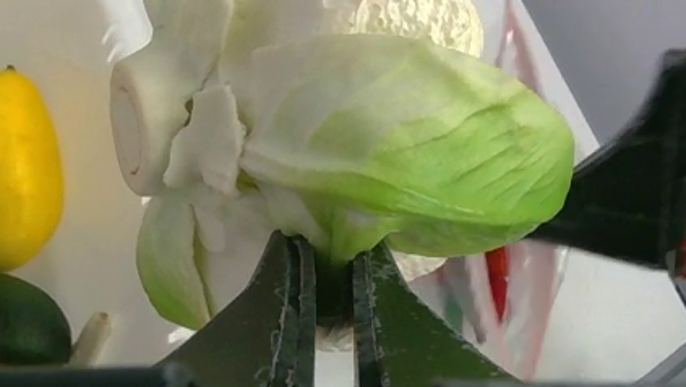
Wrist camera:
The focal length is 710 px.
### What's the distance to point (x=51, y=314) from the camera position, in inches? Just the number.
15.1

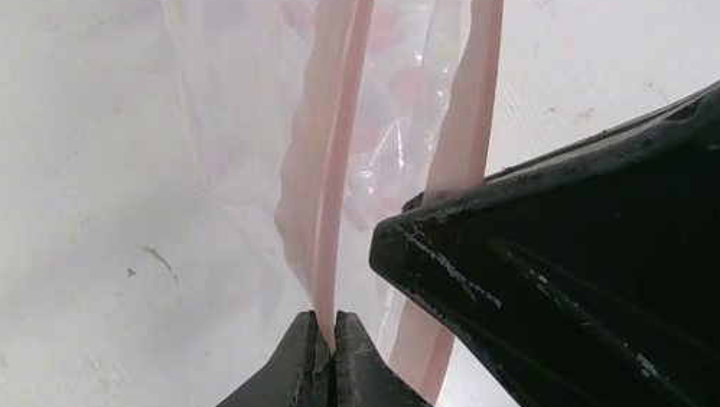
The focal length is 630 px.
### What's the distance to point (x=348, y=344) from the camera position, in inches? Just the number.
4.5

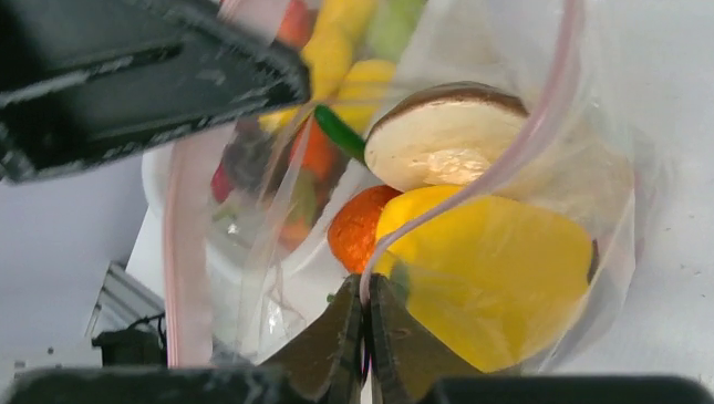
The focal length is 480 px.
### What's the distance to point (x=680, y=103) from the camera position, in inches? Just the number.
13.9

